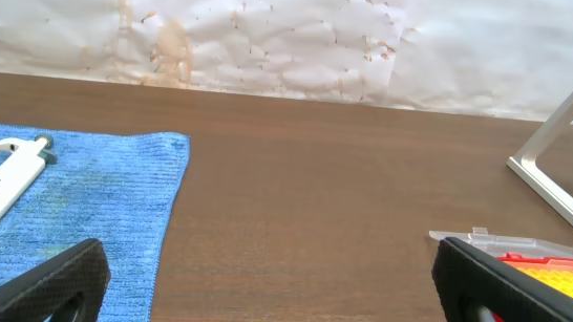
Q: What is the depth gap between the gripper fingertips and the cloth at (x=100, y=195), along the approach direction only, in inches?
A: About 7.8 inches
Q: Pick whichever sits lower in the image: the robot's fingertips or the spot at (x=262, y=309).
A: The spot at (x=262, y=309)
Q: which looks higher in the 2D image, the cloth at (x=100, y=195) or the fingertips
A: The cloth at (x=100, y=195)
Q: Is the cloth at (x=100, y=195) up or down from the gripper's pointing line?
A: Down
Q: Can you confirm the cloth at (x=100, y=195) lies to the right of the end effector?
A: No
